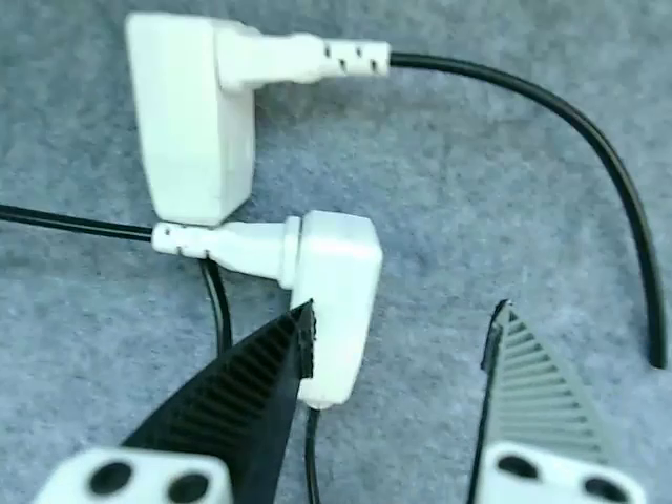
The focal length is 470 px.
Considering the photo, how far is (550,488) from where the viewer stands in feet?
0.23

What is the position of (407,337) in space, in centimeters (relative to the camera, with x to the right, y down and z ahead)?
(2.1, 2.5, 13.8)

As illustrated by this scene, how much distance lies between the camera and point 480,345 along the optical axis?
0.14 metres

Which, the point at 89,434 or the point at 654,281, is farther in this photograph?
the point at 89,434

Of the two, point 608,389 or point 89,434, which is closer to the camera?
point 608,389

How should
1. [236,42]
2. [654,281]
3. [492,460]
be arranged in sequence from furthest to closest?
[654,281] > [236,42] > [492,460]

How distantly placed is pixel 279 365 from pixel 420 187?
0.06 metres

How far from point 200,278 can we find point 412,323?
0.06 metres

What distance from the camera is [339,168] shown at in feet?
0.41

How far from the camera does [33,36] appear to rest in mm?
122

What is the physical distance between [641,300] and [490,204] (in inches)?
1.92

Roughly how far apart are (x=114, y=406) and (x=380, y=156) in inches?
4.61

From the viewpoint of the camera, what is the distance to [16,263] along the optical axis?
143mm

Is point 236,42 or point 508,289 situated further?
point 508,289

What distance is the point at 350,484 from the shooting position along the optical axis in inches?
6.15

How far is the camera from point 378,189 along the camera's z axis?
0.410 feet

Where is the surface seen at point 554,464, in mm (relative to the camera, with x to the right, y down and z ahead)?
(33, 32, 73)

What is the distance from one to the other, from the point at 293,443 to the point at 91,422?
68 mm

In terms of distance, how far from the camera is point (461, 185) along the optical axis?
0.12 metres

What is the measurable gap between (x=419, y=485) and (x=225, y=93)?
0.431ft

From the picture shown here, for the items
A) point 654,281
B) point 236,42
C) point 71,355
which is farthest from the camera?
point 71,355

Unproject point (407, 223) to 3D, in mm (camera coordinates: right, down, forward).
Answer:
(19, -8, 127)

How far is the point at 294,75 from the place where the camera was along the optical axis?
98mm
